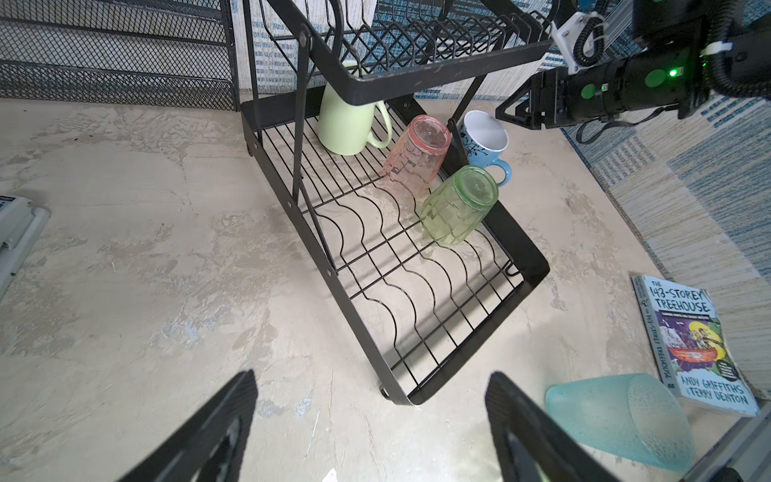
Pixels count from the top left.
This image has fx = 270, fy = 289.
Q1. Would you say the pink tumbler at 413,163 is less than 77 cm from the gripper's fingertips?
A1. yes

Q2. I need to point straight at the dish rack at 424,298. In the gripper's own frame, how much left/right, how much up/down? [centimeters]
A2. right 7.3 cm, down 16.0 cm

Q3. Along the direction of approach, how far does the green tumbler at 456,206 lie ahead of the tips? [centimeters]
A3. 27.4 cm

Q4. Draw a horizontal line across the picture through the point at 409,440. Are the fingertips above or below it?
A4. above

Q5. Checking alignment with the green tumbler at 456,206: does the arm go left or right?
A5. right

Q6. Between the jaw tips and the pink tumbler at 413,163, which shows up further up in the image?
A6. the pink tumbler at 413,163

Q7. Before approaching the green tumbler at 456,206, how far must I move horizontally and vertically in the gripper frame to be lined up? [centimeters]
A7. right 11.1 cm, down 4.3 cm

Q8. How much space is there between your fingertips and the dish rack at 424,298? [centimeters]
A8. 29.6 cm

